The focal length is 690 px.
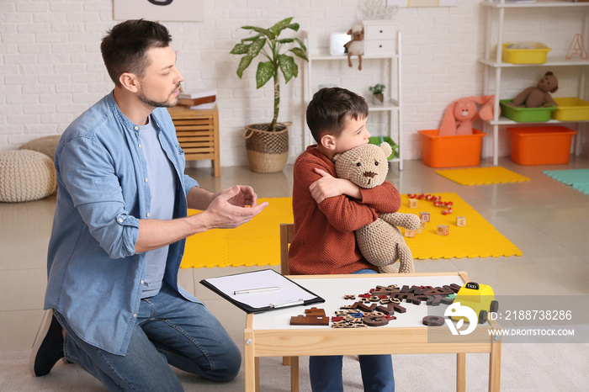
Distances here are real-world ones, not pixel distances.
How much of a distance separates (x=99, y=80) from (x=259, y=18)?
48.1 inches

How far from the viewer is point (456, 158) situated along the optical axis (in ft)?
16.8

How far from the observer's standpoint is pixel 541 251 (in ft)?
11.1

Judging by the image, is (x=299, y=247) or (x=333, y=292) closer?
(x=333, y=292)

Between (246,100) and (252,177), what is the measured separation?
631 mm

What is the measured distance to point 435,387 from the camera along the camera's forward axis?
2174 millimetres

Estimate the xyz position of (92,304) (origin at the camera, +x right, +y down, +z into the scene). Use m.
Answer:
(-0.57, 0.30, 1.96)

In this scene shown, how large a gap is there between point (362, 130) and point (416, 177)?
2844 mm

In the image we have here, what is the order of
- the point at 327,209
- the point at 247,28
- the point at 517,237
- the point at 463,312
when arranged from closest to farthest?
the point at 463,312
the point at 327,209
the point at 517,237
the point at 247,28

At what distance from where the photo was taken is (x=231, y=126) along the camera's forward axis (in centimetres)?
517

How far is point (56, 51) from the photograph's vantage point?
487 cm

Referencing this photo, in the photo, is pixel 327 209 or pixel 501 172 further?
pixel 501 172

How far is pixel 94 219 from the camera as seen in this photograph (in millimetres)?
1784

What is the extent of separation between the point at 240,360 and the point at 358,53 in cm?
306

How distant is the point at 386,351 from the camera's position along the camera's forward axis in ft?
4.92

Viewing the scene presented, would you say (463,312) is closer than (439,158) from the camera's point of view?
Yes

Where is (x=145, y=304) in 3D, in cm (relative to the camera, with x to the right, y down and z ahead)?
(-46, 33, 213)

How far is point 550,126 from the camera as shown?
17.6ft

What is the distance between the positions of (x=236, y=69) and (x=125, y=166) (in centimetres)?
324

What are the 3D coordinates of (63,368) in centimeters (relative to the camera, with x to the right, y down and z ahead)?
(-78, 58, 233)

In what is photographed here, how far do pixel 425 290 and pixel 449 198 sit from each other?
8.78 ft

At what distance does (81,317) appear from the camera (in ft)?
6.38

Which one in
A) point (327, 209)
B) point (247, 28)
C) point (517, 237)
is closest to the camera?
point (327, 209)
